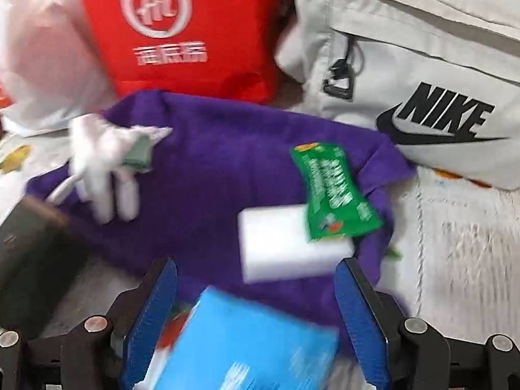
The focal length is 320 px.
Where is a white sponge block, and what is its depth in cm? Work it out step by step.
Pixel: (290, 243)
Opposite edges: (240, 246), (346, 238)
Span in pixels = √((346 − 240)² + (246 − 238)²) = 106 px
True span ≈ 7.9 cm
Depth = focal length × true span / span in pixels = 320 × 7.9 / 106 = 23.8 cm
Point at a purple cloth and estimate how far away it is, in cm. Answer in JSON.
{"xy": [219, 182], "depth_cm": 31.7}
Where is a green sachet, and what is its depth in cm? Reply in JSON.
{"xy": [331, 192], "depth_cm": 25.4}
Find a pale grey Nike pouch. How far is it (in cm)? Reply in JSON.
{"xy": [434, 80], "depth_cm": 24.2}
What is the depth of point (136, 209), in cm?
29.4
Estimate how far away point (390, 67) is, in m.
0.255
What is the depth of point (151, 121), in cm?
38.3
